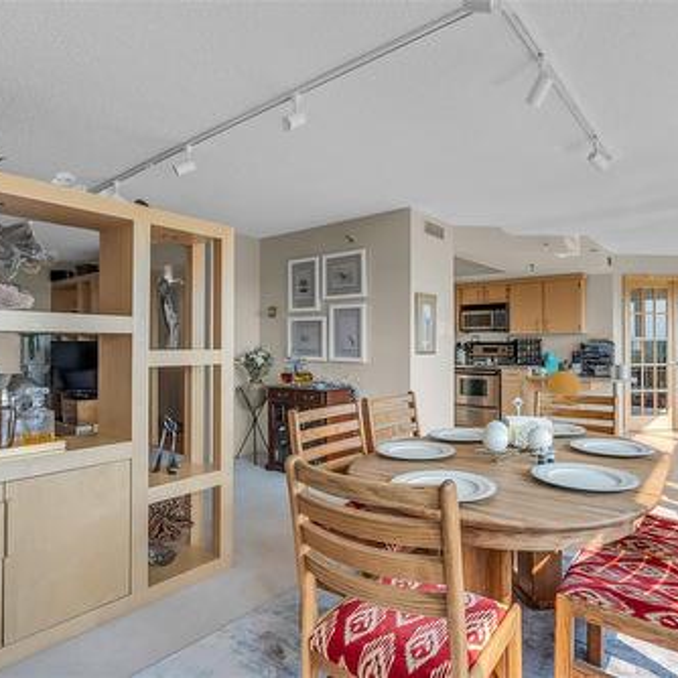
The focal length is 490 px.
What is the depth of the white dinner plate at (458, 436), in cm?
235.0
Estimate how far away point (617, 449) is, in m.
2.066
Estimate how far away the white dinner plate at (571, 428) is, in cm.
236.5
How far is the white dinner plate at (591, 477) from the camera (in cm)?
164.2
